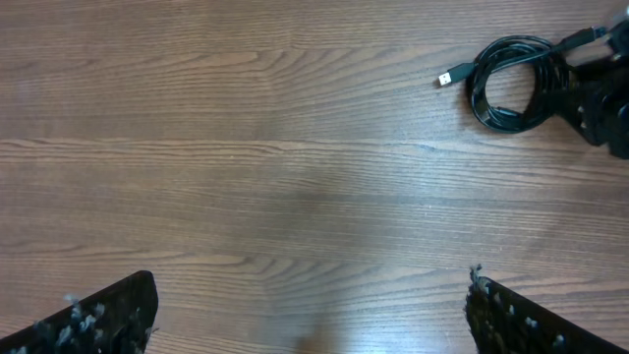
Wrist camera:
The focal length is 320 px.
**Question:** Roughly how far is the spot at <353, 182> from the spot at <451, 317> in the actual scene? Give it in metres.
**Answer:** ~0.21 m

**Question:** How far away does the spot at <181, 47> sit from the point where this was shot? Give it in metres.
**Answer:** ~0.46 m

**Question:** Let me know whether the spot at <451, 317> is farther from the camera than 0.2 m. Reply YES or NO.
**Answer:** YES

